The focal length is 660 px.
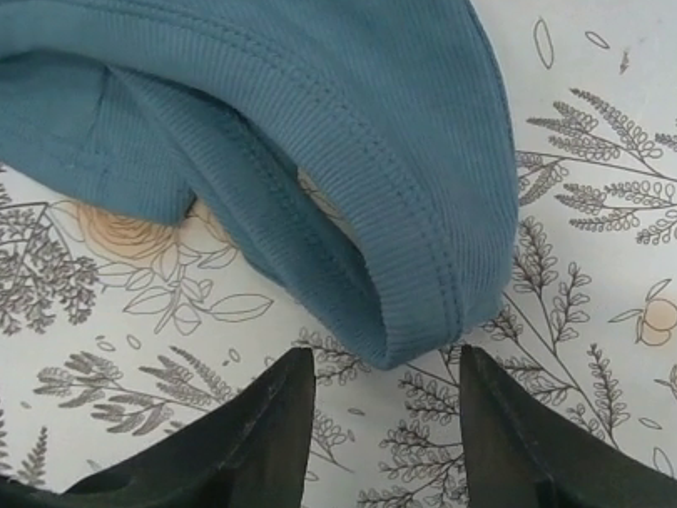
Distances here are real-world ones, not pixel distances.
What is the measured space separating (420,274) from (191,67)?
2.96 inches

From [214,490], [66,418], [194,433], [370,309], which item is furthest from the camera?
[66,418]

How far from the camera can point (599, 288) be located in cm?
17.7

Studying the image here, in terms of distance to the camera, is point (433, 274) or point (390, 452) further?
point (390, 452)

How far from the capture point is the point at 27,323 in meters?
0.226

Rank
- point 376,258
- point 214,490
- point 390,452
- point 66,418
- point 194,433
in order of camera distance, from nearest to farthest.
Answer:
point 214,490
point 194,433
point 376,258
point 390,452
point 66,418

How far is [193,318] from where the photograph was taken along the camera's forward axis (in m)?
0.210

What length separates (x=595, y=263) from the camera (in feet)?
0.578

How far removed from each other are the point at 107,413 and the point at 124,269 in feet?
0.163

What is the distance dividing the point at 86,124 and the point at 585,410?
16.8cm

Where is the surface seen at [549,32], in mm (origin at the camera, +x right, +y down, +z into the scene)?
(56, -59, 172)

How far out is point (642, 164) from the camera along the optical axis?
0.170 meters

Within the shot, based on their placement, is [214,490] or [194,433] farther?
[194,433]

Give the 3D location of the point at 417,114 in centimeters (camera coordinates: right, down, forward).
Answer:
(1.9, -3.3, 15.8)

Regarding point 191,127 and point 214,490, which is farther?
point 191,127

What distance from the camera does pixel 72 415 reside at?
22.6cm

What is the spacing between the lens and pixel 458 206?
15.1cm

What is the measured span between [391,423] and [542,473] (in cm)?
12.5

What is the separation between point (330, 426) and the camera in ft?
0.665

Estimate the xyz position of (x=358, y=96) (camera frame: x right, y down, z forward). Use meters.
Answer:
(0.005, -0.037, 0.156)

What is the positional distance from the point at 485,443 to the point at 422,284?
44 millimetres

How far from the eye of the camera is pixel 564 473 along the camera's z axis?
0.247 ft
